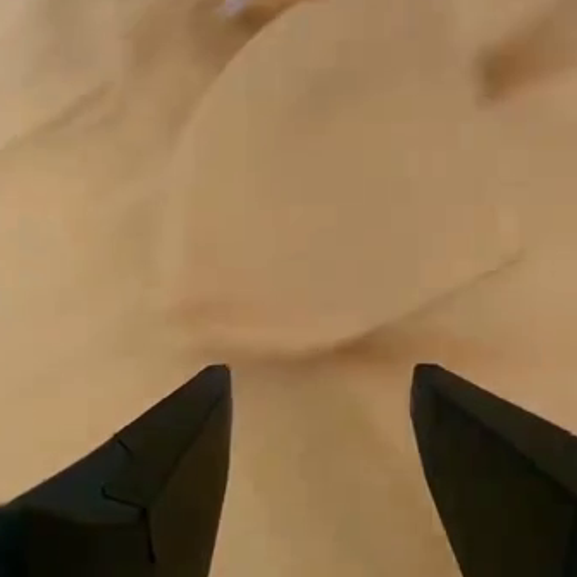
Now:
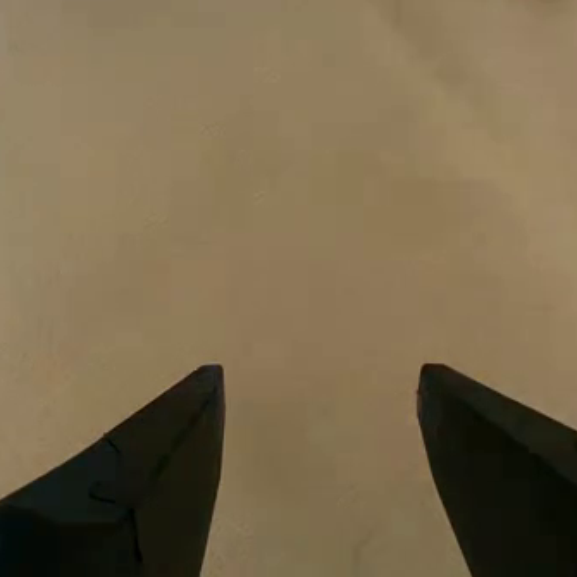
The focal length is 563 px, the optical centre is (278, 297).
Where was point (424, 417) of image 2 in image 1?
on the gripper
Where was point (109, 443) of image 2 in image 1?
on the gripper
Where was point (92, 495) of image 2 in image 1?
on the gripper
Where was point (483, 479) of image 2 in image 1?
on the gripper
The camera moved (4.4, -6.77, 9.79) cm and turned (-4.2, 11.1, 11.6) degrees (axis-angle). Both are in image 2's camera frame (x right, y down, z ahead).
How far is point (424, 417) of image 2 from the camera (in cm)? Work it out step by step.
In image 1: it moves with the camera, so can't triangulate
Depth ≈ 10.3 cm
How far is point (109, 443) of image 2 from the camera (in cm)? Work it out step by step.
In image 1: it moves with the camera, so can't triangulate
Depth ≈ 7.1 cm
